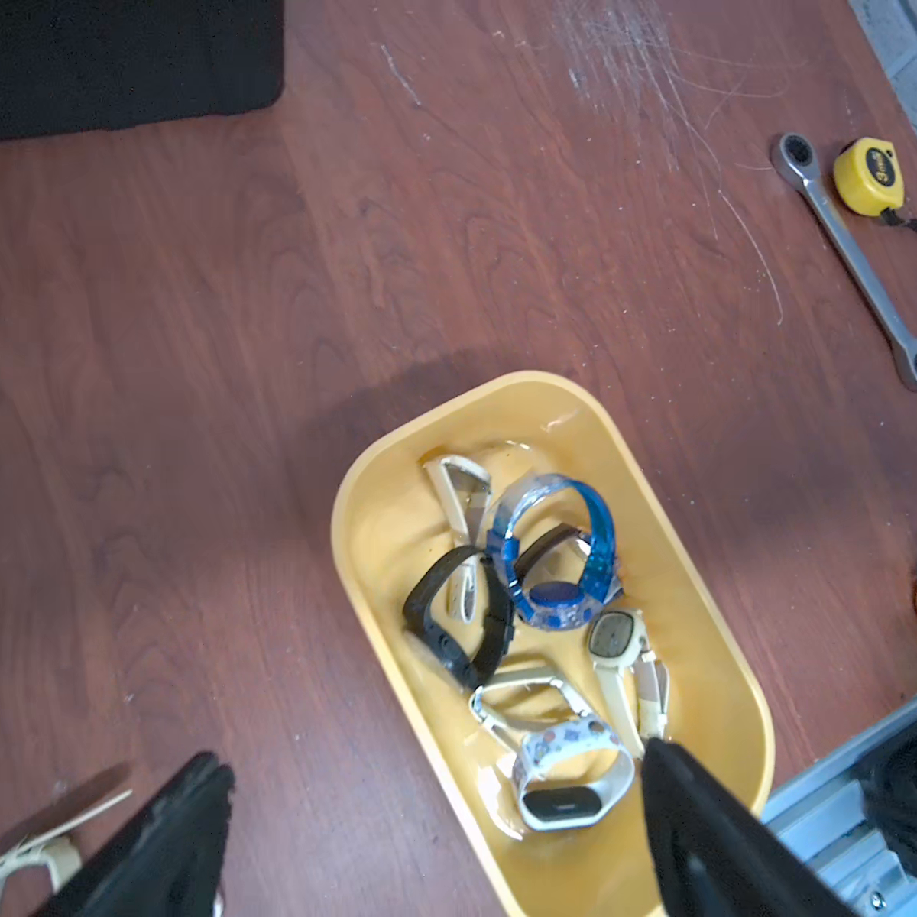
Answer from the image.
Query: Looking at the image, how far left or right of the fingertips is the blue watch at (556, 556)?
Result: Right 68 mm.
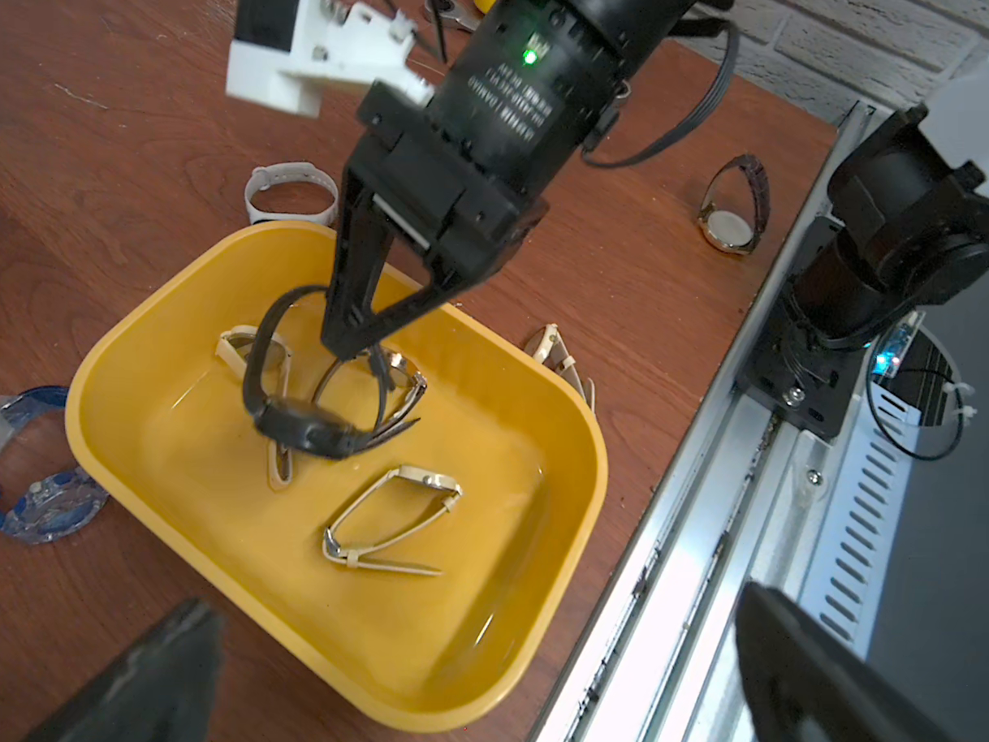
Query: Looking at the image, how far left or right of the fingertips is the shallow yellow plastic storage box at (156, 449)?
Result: Left 180 mm.
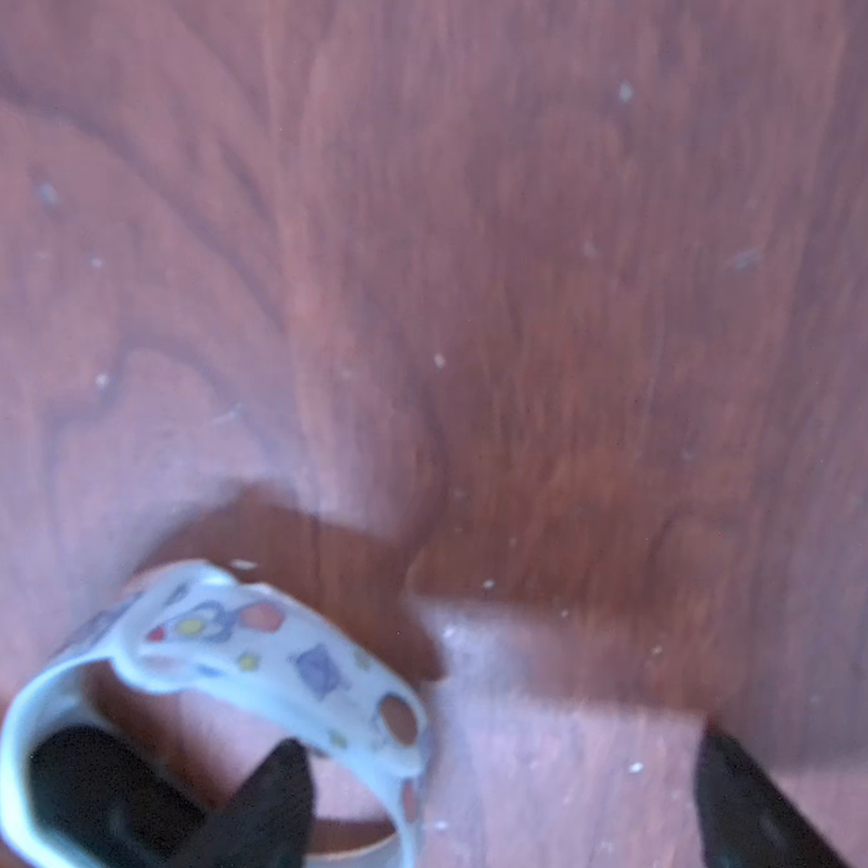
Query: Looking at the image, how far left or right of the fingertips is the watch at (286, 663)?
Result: Left 31 mm.
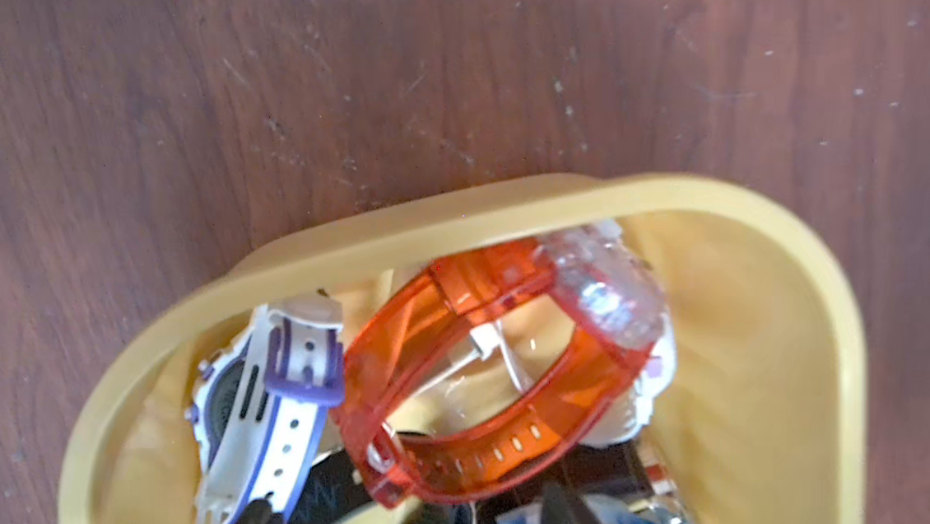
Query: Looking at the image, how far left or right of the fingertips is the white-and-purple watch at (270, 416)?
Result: Left 33 mm.
